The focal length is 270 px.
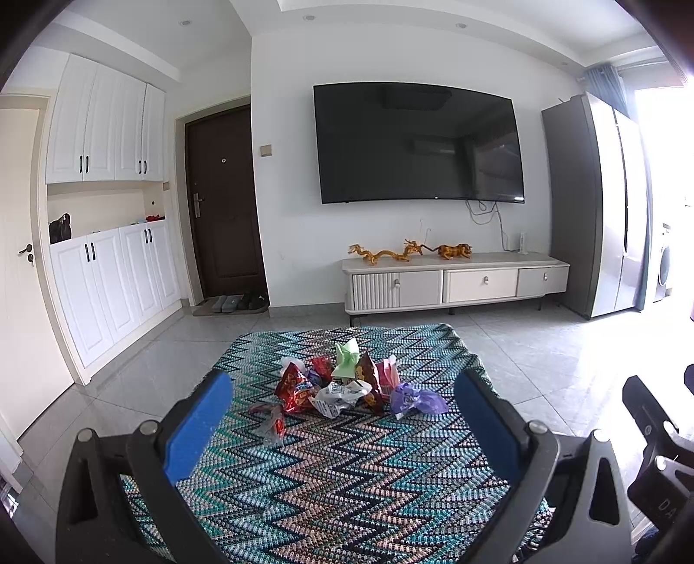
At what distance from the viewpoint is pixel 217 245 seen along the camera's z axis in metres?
2.46

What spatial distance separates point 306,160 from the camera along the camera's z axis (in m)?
1.68

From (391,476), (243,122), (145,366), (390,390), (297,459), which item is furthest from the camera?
(243,122)

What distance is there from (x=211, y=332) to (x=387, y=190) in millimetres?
1646

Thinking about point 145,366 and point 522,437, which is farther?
point 145,366

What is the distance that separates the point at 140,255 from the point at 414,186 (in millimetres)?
2260

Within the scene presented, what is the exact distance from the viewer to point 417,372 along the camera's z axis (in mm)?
493

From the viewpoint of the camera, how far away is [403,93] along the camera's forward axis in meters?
1.45

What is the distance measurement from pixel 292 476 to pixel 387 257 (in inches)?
64.64

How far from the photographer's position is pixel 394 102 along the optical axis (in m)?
1.47

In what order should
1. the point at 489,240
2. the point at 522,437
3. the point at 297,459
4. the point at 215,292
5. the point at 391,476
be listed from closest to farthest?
the point at 522,437, the point at 391,476, the point at 297,459, the point at 489,240, the point at 215,292

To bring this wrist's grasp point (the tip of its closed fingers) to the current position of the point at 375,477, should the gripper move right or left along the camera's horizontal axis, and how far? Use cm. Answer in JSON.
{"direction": "right", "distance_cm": 4.2}

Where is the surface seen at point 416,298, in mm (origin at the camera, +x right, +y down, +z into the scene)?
(471, 40, 1666)

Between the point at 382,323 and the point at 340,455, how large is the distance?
4.680 feet

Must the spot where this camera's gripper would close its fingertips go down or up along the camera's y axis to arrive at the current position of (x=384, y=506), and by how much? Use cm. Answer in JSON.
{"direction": "down", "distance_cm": 21.5}

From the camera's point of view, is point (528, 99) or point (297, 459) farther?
point (528, 99)

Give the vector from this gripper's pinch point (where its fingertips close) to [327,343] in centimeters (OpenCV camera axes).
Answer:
(-3.7, 8.9, 50.6)

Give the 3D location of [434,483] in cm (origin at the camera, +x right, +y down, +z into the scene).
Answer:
(11.3, 23.7, 25.4)

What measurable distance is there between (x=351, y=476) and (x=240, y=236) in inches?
97.57

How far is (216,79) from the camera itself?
173.0 cm

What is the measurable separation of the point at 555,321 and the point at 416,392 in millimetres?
1840

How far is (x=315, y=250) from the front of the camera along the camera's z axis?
6.125 feet

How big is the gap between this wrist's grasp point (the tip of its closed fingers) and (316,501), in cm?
25.0

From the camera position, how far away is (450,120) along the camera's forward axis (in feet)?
4.92

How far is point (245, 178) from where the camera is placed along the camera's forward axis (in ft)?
7.39

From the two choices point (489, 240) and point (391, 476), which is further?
point (489, 240)

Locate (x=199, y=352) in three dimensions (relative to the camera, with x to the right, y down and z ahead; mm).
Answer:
(-950, 403, 1549)
